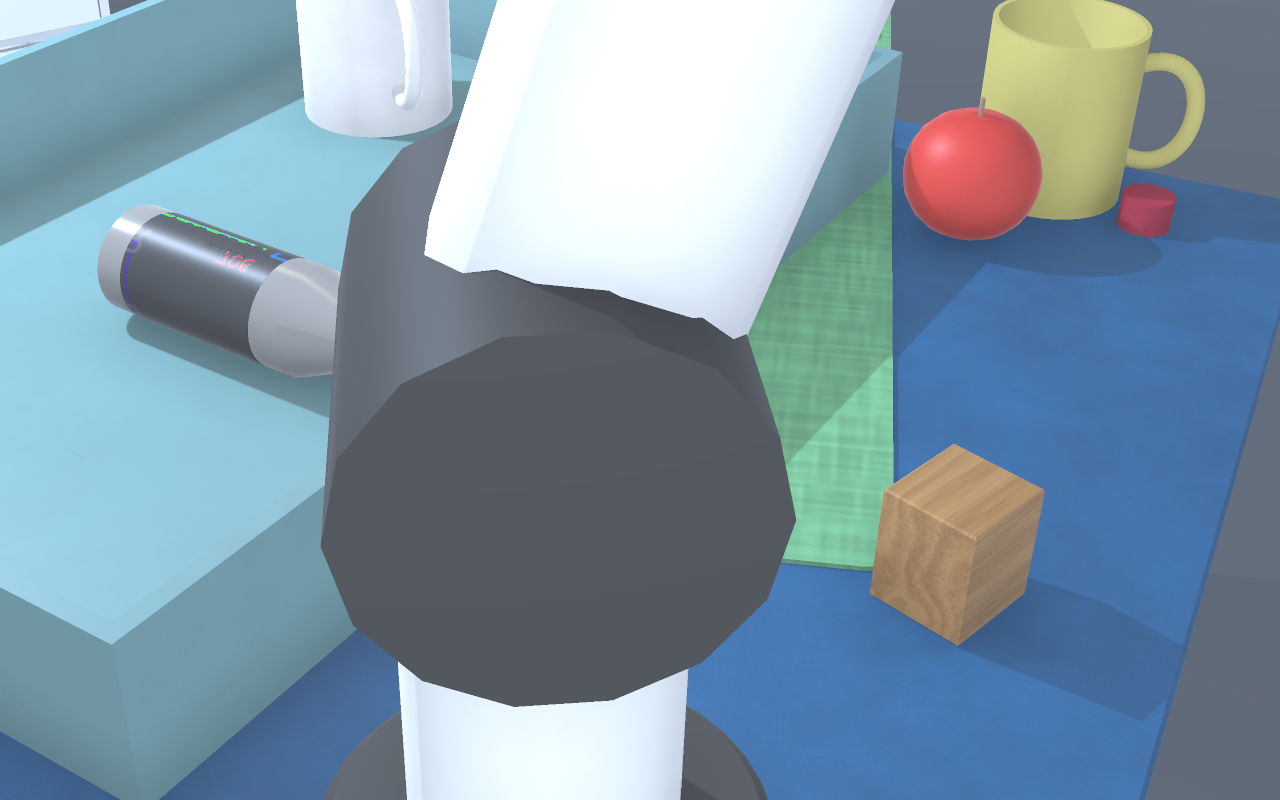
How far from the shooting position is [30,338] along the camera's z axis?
81.0 cm

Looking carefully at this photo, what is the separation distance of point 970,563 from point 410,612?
29.2cm

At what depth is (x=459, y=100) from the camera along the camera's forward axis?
1061mm

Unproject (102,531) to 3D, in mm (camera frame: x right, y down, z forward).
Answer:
(-220, 54, 688)

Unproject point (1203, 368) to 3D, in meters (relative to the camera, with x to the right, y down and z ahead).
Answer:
(0.277, -0.015, 0.828)

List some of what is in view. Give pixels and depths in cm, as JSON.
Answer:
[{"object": "mug", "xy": [375, 65], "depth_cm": 98.6}, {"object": "block", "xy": [955, 542], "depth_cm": 63.1}]

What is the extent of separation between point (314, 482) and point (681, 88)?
0.960ft

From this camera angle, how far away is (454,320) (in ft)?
1.23

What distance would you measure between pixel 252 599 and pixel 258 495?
13.5cm

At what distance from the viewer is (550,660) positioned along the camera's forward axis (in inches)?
16.20

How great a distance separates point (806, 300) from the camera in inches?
34.19

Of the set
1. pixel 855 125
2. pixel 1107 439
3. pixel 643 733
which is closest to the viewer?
pixel 643 733

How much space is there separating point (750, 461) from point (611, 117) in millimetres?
85

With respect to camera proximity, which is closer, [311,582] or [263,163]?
[311,582]

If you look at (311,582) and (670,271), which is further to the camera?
(311,582)

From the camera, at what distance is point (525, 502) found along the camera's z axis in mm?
384

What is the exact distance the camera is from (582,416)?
1.223ft

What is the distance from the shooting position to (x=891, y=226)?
0.94 m
